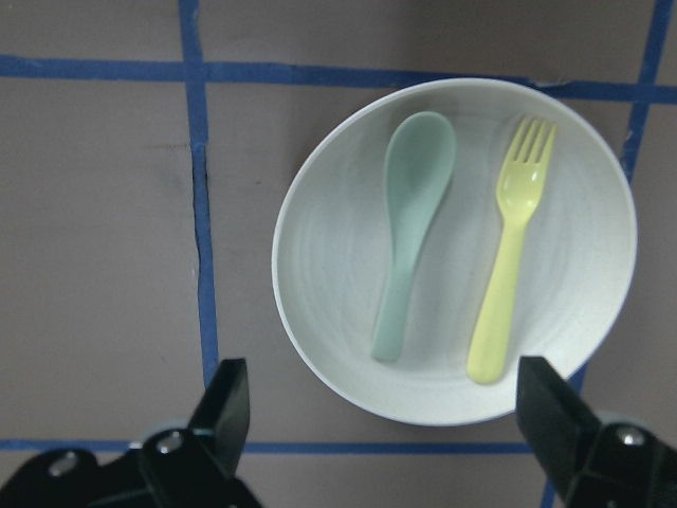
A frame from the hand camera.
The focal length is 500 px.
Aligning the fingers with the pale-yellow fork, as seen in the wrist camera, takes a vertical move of 0.1 cm up.
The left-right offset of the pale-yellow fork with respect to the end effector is 7.8 cm to the right.
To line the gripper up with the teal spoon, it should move 2.2 cm to the right and 2.6 cm up.
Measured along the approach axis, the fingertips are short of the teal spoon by 13.5 cm.
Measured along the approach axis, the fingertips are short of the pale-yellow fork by 13.1 cm.
